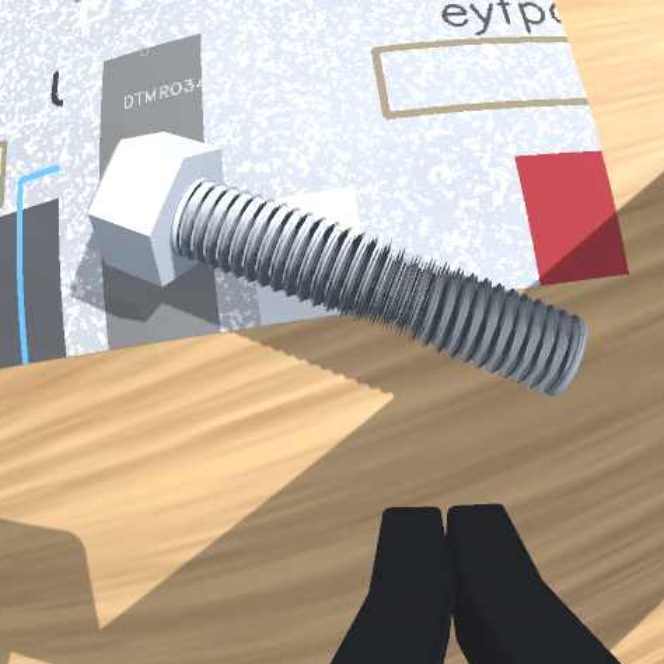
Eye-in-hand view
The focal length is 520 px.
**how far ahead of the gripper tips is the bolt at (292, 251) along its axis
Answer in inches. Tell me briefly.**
The bolt at (292, 251) is 1.5 inches ahead.

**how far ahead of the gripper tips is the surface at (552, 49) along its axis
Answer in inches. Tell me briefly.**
The surface at (552, 49) is 3.3 inches ahead.

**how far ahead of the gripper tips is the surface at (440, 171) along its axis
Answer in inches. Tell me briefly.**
The surface at (440, 171) is 2.7 inches ahead.

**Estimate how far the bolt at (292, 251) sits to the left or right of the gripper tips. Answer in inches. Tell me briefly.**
About 1.1 inches left, I think.

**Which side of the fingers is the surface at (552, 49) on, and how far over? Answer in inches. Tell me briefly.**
Around 1.6 inches right.

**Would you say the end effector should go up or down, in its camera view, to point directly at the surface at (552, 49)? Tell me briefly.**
I'd say up.

